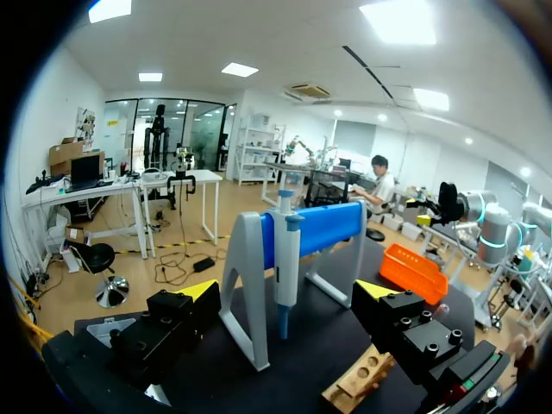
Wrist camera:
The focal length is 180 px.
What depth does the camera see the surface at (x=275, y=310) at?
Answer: Approximately 39.3 centimetres
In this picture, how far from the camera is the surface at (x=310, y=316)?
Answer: Approximately 39.0 centimetres
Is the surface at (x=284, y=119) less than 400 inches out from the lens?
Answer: Yes
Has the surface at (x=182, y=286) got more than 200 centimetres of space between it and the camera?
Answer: No
